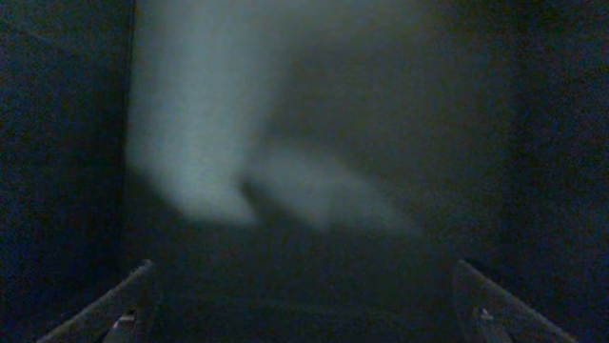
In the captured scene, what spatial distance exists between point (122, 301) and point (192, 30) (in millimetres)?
107

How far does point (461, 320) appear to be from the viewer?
0.283 ft

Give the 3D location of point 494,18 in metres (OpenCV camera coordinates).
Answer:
(0.080, -0.063, 0.128)

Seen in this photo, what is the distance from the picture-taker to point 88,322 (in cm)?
6.9

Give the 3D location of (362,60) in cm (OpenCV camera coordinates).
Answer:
(2.5, -4.6, 12.9)

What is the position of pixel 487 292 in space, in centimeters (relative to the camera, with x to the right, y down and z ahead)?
(4.5, 3.0, 7.4)

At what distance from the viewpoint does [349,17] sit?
0.129 metres

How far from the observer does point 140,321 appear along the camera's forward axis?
0.088 meters

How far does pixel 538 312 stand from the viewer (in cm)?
6.3

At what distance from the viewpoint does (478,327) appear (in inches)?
3.09

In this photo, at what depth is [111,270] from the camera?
0.403 ft

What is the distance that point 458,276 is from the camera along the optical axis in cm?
8.9

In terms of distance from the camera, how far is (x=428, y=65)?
128 mm
